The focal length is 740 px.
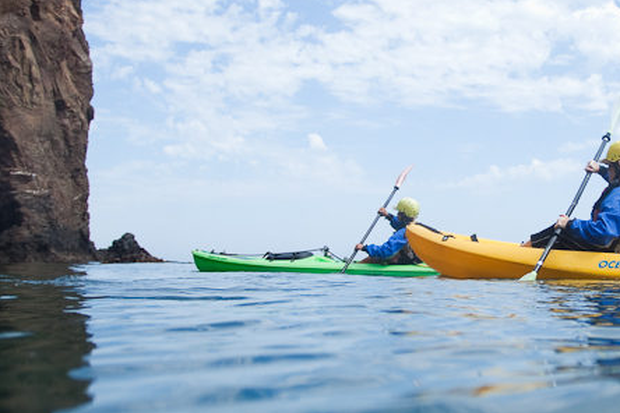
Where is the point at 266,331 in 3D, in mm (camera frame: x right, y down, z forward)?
(-204, 651, 3969)

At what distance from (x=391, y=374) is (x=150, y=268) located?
15.1 meters

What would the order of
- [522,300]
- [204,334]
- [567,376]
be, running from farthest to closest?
[522,300] → [204,334] → [567,376]

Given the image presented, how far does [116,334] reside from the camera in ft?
12.8

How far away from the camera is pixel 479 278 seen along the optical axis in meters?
9.90

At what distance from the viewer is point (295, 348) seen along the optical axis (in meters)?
3.27

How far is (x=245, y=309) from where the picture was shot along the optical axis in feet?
17.6

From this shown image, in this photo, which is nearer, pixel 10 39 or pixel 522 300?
pixel 522 300

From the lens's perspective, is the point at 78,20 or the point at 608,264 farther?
the point at 78,20

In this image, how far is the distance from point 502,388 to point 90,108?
67.0 feet

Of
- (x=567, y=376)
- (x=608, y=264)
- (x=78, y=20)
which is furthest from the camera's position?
(x=78, y=20)

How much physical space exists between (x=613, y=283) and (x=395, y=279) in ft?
12.6

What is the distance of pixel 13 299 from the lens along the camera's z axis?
624 cm

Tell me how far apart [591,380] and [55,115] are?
18.7 meters

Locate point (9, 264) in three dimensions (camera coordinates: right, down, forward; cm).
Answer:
(-625, 123, 1719)

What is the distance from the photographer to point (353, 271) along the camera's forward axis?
42.3 feet

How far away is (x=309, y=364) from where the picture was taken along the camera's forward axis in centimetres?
279

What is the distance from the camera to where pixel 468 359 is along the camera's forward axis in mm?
2771

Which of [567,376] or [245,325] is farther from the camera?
[245,325]

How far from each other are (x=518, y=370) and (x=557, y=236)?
693 cm

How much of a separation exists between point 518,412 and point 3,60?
17.3 meters

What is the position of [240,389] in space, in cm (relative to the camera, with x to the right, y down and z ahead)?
(-19, 56, 232)

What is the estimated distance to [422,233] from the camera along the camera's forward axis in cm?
1055
